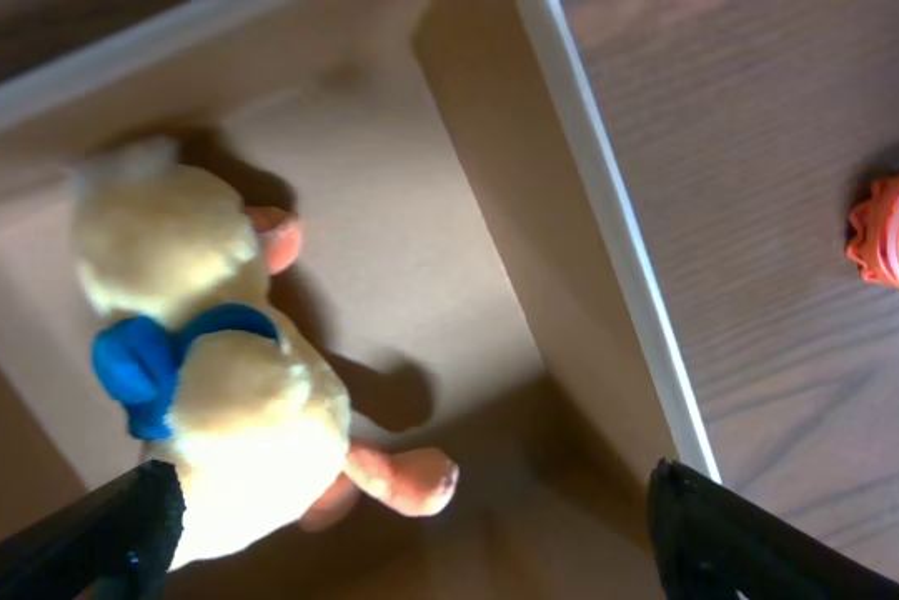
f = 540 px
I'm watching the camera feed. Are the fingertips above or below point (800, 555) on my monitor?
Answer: above
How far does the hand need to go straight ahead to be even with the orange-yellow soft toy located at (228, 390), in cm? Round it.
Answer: about 3 cm
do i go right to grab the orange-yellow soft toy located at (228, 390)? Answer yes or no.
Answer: no
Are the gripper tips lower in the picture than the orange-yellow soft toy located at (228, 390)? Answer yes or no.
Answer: yes
